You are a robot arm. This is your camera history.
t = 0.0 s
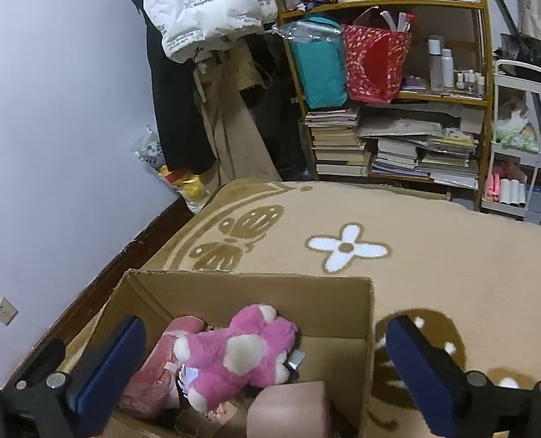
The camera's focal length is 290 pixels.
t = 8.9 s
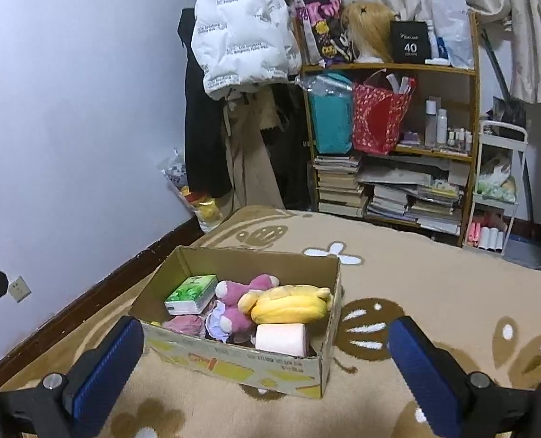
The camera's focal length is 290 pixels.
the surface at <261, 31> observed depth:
82.6 centimeters
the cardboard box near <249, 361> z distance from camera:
27.7 centimeters
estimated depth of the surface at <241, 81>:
86.1 centimeters
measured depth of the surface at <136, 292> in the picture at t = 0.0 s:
28.9 centimeters
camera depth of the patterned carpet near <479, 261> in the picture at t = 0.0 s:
30.5 centimeters
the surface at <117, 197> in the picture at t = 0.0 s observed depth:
110.1 centimeters
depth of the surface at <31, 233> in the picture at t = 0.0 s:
80.8 centimeters
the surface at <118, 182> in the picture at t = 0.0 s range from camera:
109.0 centimeters
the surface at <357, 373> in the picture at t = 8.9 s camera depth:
32.1 centimeters
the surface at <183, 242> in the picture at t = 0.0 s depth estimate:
51.9 centimeters
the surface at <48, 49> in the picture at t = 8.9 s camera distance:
74.9 centimeters
